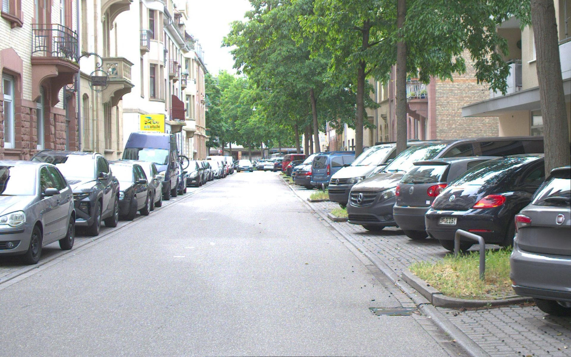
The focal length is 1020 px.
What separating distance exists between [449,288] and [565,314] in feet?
5.67

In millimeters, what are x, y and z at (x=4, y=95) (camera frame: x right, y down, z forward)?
(-6920, -1965, 25279)

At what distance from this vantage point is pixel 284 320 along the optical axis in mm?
9736

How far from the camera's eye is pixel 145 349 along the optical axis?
816 cm

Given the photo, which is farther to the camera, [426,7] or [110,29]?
[110,29]

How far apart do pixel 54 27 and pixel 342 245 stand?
1634cm

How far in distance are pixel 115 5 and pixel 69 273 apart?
97.0 feet

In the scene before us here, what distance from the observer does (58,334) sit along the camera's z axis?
28.7 ft

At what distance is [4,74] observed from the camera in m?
25.3

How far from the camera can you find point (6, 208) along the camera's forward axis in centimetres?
1412

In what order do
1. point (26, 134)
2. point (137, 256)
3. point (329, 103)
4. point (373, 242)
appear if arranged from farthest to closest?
point (329, 103), point (26, 134), point (373, 242), point (137, 256)

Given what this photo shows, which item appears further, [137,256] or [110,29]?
[110,29]

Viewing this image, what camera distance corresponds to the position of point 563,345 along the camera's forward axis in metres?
8.28

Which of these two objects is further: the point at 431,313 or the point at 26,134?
the point at 26,134

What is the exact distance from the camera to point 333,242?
18.6 meters

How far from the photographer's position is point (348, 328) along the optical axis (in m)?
9.28

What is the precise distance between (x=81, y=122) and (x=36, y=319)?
27.5 meters

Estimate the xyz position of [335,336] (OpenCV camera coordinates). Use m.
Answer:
(0.45, 1.40, 8.87)

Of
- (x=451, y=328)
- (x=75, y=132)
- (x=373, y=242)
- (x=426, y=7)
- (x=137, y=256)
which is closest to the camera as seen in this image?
(x=451, y=328)

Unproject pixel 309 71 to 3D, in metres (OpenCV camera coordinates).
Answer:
(1.59, -6.29, 62.66)

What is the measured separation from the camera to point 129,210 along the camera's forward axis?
24.9 m

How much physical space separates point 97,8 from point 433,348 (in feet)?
110

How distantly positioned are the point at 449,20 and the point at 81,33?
1606 cm
